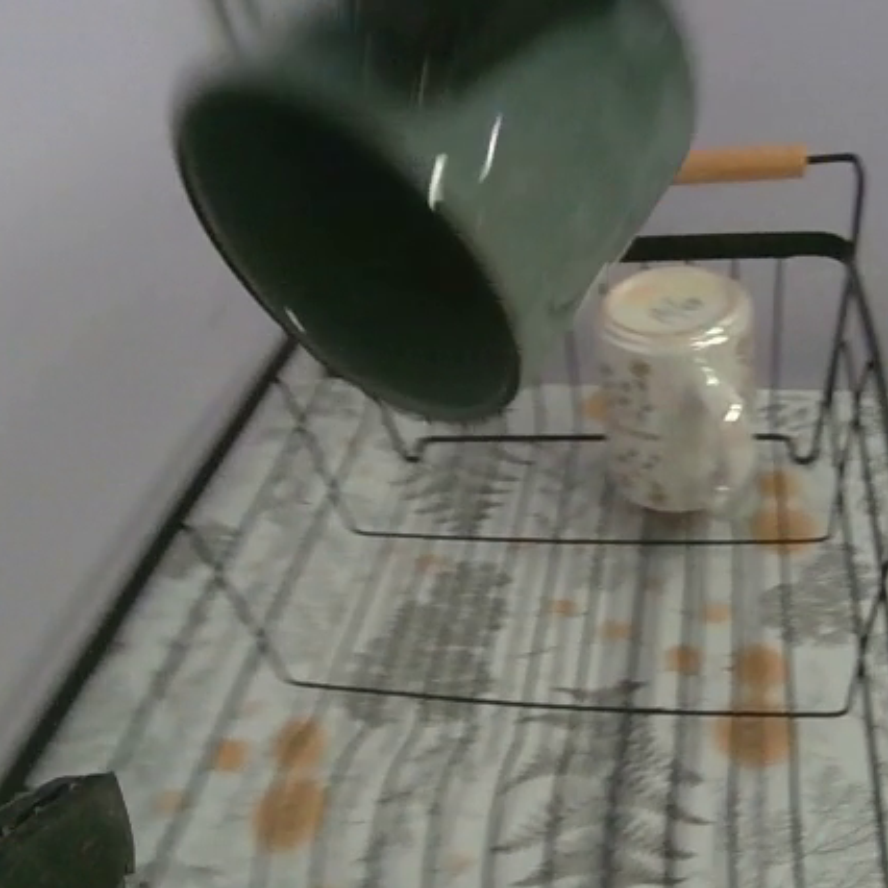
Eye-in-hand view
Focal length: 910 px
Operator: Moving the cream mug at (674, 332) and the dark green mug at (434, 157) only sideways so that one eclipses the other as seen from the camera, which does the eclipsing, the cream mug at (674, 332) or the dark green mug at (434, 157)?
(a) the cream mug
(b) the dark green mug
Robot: b
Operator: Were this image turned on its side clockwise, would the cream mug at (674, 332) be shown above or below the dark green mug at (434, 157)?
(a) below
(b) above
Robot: a
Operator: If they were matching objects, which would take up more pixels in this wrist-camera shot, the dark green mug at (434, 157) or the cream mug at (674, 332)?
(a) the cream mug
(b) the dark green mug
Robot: b
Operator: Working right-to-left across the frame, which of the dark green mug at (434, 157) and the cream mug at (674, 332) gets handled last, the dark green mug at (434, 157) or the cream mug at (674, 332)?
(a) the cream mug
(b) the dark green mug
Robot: b
